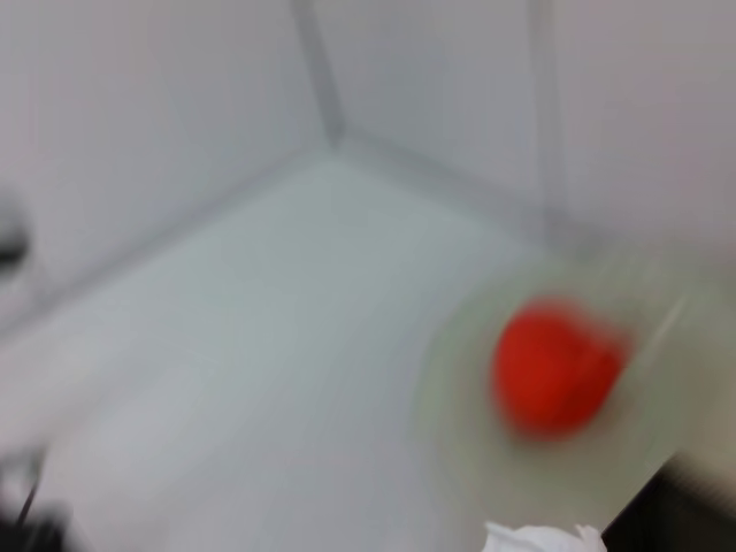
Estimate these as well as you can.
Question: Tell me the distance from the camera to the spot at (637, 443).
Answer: Roughly 17.8 inches from the viewpoint.

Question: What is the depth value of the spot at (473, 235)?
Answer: 26.7 inches from the camera.

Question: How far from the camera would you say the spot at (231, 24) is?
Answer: 32.1 inches, roughly.

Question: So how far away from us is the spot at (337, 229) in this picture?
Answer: Roughly 30.0 inches.

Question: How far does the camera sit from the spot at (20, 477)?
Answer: I'd estimate 23.7 inches.

